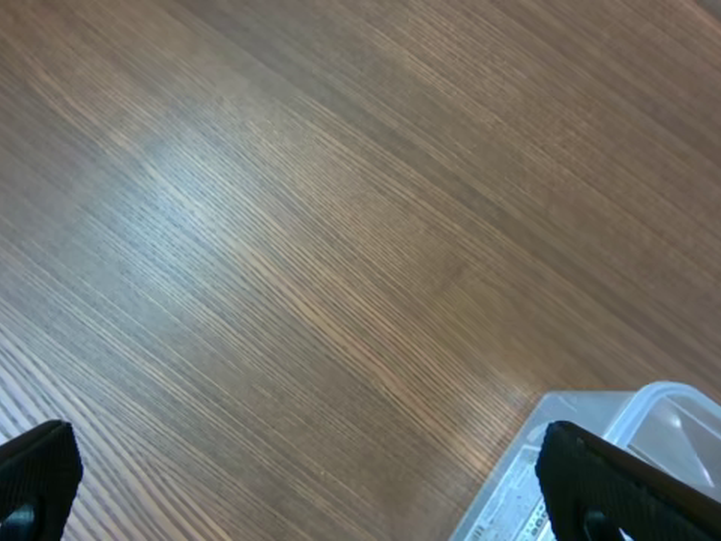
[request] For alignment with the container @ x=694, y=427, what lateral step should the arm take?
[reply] Right by 25.1 cm.
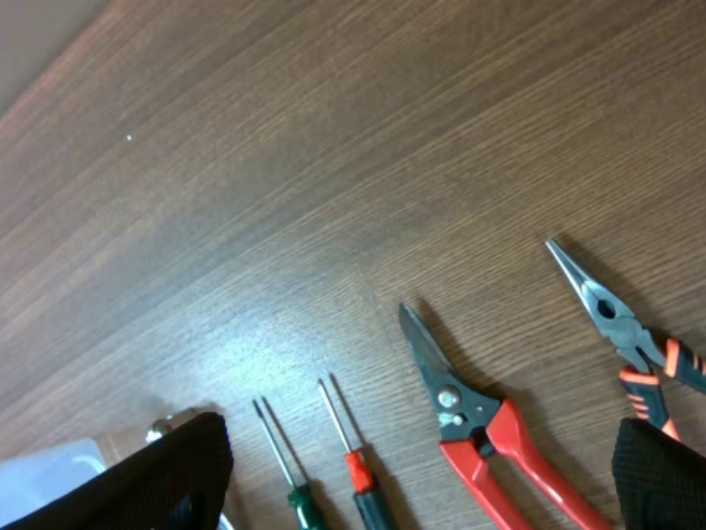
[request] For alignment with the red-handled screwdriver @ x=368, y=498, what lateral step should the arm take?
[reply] Left by 3.2 cm.
